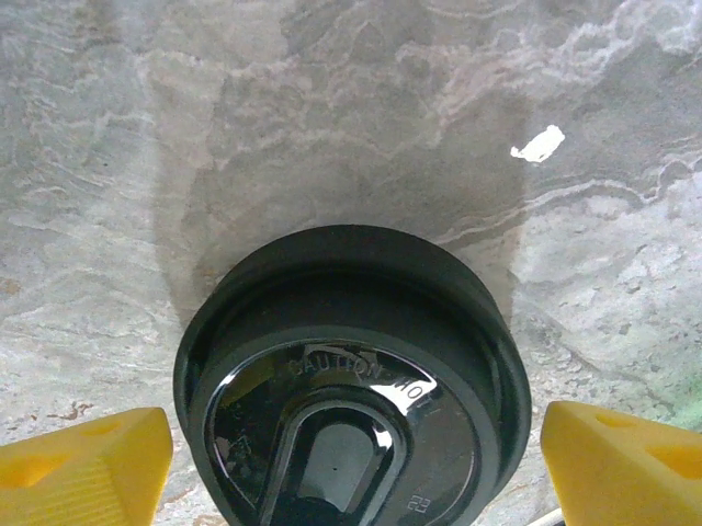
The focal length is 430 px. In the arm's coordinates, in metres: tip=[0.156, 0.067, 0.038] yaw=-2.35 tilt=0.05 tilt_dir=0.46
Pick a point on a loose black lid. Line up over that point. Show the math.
Loose black lid: at (346, 384)
Going straight down, the gripper lands at: (357, 425)
Offset right in the image ≈ -0.003 m
Offset up in the image ≈ 0.011 m
Image right, in the arm's axes = (cos(yaw), sin(yaw)) = (cos(-2.35), sin(-2.35)) = (-0.703, -0.711)
Image up, in the arm's axes = (-sin(yaw), cos(yaw)) = (0.711, -0.703)
Move = offset right × image right + offset up × image up = -0.003 × (-0.703, -0.711) + 0.011 × (0.711, -0.703) = (0.010, -0.006) m
New position = tip + move = (0.156, 0.067) + (0.010, -0.006) = (0.166, 0.061) m
Distance to move = √(0.010² + (-0.006)²) = 0.012 m
Already lined up (within 0.02 m)? 0.012 < 0.02, so yes
